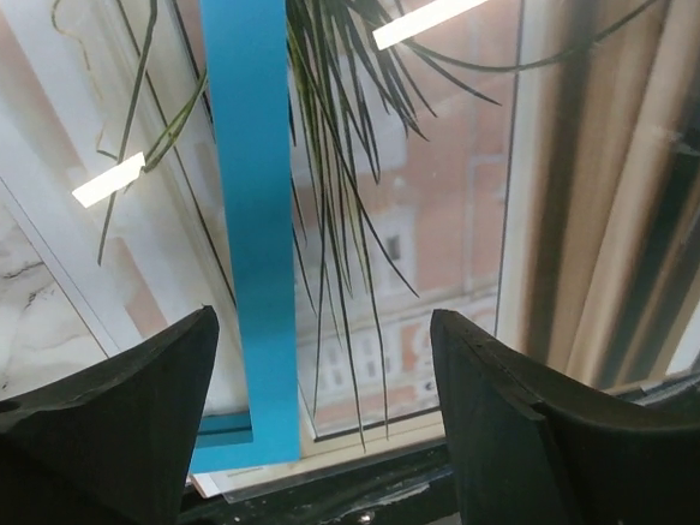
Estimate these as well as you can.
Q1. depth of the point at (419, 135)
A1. About 160 mm.

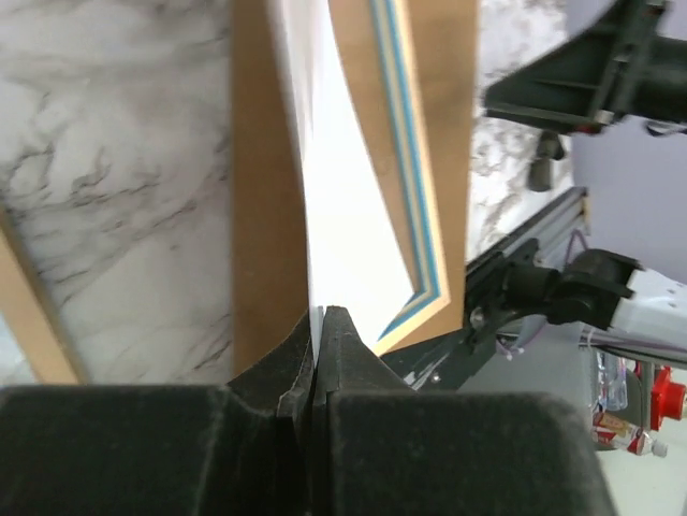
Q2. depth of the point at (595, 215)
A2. About 750 mm.

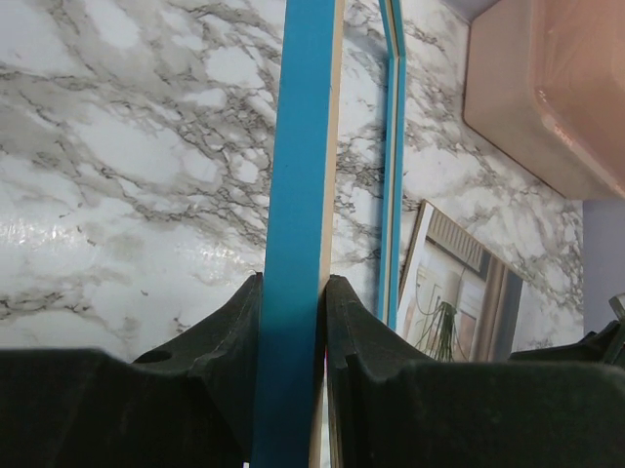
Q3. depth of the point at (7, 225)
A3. About 250 mm.

